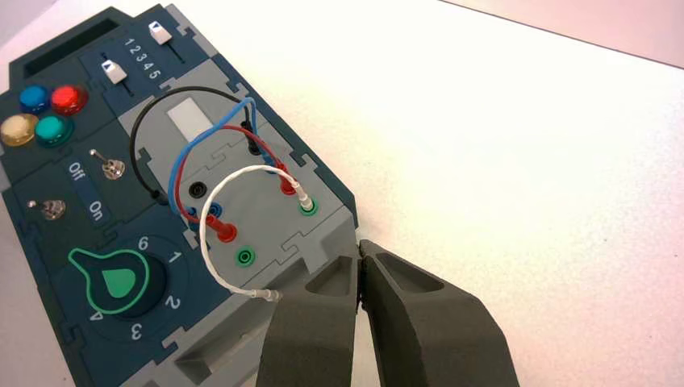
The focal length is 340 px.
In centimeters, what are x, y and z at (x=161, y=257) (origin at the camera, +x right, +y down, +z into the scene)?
(-13.2, 4.9, 25.2)

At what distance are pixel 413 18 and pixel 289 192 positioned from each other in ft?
0.927

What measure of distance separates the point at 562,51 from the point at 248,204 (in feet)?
1.188

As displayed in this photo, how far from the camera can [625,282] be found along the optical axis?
27.2 cm

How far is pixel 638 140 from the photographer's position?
1.039 ft

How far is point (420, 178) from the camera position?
0.324 m

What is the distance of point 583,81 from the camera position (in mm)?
347

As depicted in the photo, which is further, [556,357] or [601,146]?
[601,146]

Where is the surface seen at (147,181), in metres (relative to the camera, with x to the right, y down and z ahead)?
(-0.158, -0.008, 0.280)

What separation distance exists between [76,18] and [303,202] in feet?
1.641

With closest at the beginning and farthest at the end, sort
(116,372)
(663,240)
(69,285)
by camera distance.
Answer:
(116,372)
(69,285)
(663,240)

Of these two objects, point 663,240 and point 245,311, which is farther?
point 663,240

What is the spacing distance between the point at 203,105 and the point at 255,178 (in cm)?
9.4

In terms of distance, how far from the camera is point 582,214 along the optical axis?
29.6 cm

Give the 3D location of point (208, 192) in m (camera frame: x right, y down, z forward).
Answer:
(-0.104, 0.000, 0.269)

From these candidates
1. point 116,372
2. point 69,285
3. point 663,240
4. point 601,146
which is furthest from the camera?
point 601,146

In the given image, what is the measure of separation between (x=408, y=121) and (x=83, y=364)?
328 mm

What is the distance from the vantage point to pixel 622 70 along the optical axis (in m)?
0.347

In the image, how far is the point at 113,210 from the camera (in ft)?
0.891

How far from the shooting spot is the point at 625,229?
28.8cm

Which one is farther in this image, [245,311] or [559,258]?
[559,258]

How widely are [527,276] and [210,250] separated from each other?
0.827ft

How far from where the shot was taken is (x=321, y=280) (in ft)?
0.318
